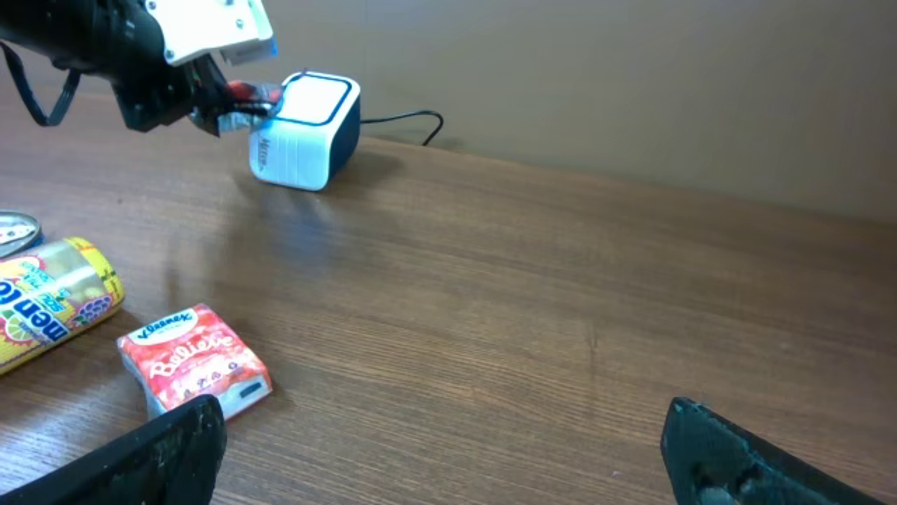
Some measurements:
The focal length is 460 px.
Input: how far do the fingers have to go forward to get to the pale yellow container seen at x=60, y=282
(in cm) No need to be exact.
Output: Around 16 cm.
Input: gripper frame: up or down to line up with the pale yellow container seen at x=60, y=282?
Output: Down.
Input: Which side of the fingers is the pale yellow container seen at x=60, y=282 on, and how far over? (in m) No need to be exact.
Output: 0.23 m left.
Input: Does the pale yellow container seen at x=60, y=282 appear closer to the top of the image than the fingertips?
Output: Yes.
